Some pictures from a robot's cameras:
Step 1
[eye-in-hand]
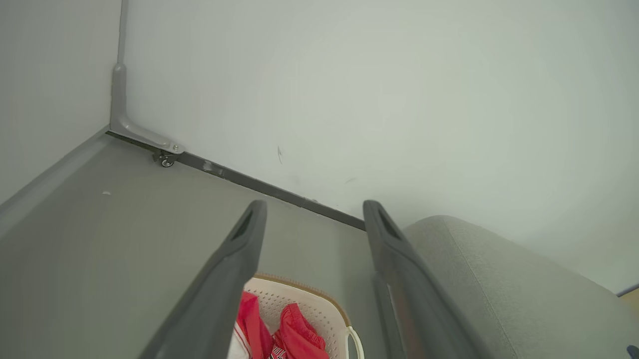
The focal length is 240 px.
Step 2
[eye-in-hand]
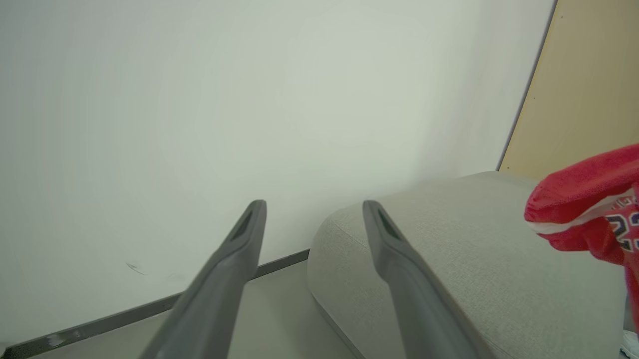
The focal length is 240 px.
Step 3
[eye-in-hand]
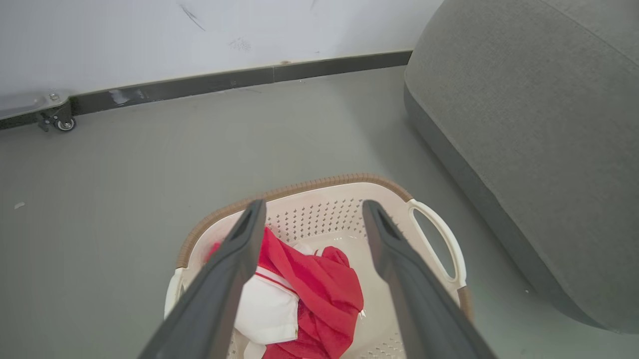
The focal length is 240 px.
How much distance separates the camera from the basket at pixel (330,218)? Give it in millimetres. About 406 mm
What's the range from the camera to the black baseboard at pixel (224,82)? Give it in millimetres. About 622 mm
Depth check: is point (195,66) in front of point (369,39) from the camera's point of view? Yep
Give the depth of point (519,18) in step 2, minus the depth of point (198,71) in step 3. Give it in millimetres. 589 mm
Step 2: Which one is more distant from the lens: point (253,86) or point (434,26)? Point (434,26)
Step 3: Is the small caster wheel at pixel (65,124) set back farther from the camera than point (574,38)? Yep
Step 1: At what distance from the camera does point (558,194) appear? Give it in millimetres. About 907 mm
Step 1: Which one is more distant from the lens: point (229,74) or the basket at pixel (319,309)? Point (229,74)
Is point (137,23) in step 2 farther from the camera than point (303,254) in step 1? Nope
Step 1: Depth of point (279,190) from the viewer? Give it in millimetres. About 911 mm
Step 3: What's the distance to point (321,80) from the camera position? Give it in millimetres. About 707 mm
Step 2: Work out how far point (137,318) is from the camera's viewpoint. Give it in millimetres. About 671 mm
